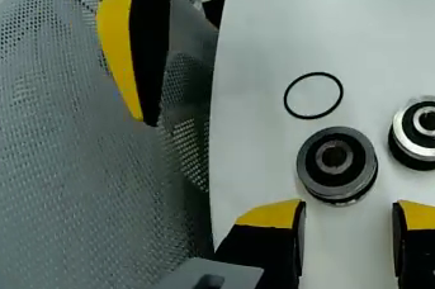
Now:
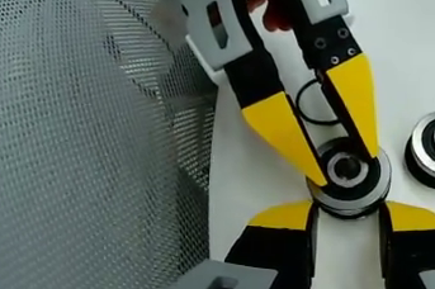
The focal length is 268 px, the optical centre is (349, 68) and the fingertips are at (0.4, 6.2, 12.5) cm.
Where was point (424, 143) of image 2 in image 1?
[404, 128]
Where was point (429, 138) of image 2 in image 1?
[409, 123]
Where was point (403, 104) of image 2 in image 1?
[381, 92]
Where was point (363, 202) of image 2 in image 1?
[352, 187]
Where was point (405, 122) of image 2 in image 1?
[385, 109]
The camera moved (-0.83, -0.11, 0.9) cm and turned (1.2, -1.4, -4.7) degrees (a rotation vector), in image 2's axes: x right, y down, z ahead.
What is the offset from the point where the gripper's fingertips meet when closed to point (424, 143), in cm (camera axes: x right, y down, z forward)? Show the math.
Same point in image 1: (404, 128)
Lens distortion: too large to triangulate
Estimated depth ~ 13.2 cm
Right of the camera ~ 3.9 cm
Down from the camera ~ 3.9 cm
From the fingertips = (right, down, depth) - fingertips = (3.9, 3.9, 13.2) - (0.4, 6.2, 12.5) = (3.5, -2.3, 0.7) cm
Between the fingers? no
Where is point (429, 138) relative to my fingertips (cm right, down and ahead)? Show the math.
Same point in image 1: (409, 123)
Lens distortion: too large to triangulate
Estimated depth ~ 13.3 cm
Right of the camera ~ 4.2 cm
Down from the camera ~ 3.7 cm
From the fingertips = (right, down, depth) - fingertips = (4.2, 3.7, 13.3) - (0.4, 6.2, 12.5) = (3.8, -2.5, 0.8) cm
Between the fingers? no
